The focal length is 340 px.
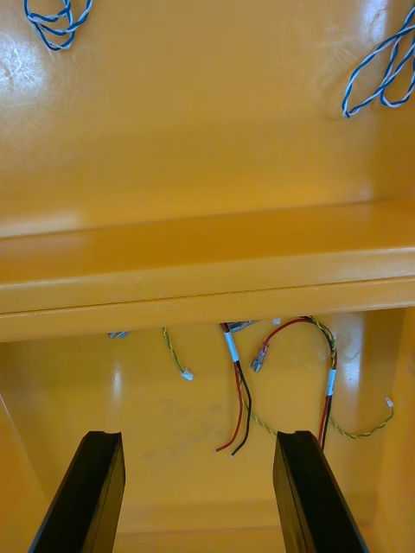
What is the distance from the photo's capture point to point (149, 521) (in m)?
0.324

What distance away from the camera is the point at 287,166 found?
19.2 cm

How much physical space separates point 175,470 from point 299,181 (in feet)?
0.840

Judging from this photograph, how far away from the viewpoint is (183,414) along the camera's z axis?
0.879ft

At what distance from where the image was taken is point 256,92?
0.177 meters

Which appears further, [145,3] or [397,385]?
[397,385]

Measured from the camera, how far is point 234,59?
0.170 metres

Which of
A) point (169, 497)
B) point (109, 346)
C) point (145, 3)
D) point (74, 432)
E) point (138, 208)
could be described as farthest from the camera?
point (169, 497)

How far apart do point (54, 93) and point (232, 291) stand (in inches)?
5.47

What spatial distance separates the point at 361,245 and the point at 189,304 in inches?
3.16

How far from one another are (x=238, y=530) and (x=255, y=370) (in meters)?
0.194

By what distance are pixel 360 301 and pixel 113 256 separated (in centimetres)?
11.8

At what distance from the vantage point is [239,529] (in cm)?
32.6

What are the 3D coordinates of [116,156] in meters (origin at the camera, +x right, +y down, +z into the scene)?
(-0.047, -0.067, 0.189)

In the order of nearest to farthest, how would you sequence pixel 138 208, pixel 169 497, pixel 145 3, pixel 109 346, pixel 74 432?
pixel 145 3
pixel 138 208
pixel 109 346
pixel 74 432
pixel 169 497

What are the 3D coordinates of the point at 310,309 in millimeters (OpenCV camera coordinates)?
(51, 15, 156)

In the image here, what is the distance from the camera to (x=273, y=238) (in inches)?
6.56

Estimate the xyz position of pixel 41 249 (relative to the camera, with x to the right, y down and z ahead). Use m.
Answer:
(-0.088, -0.015, 0.188)

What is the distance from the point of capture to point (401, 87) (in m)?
0.175

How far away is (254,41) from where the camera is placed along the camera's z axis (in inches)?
6.57

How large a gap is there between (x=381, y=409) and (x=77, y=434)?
0.244m

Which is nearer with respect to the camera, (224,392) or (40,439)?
(224,392)

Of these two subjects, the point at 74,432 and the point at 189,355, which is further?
the point at 74,432
